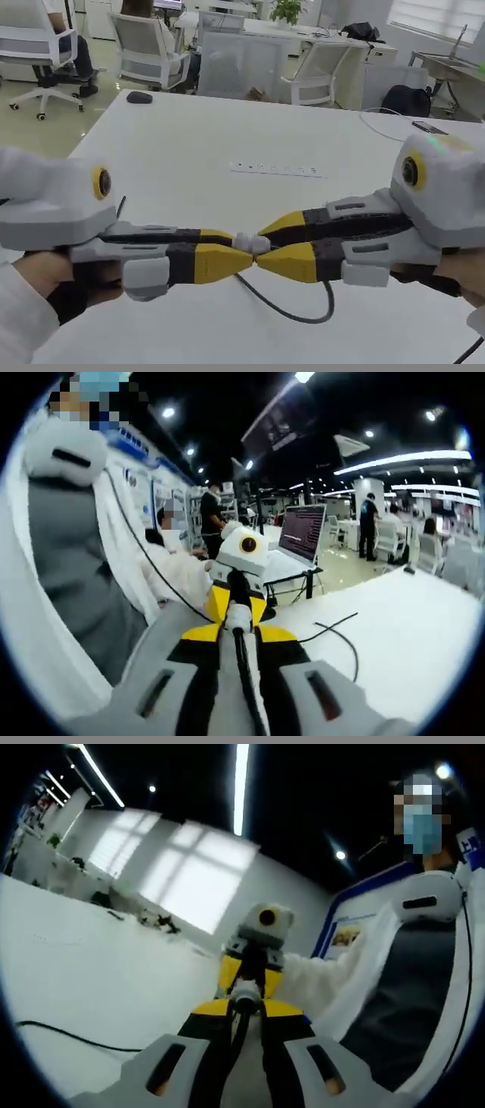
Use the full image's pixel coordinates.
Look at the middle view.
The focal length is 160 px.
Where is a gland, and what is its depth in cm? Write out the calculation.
Position in the image: (237, 615)
Edges: (226, 616), (251, 619)
Size in pixels = sqrt((251 - 226)^2 + (619 - 616)^2) = 25 px
Actual size: about 2.0 cm
Distance = focal length * actual size / size in pixels = 160 * 2.0 / 25 = 12.8 cm
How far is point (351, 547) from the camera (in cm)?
349.6
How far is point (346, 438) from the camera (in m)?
1.81
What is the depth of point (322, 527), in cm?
52.5
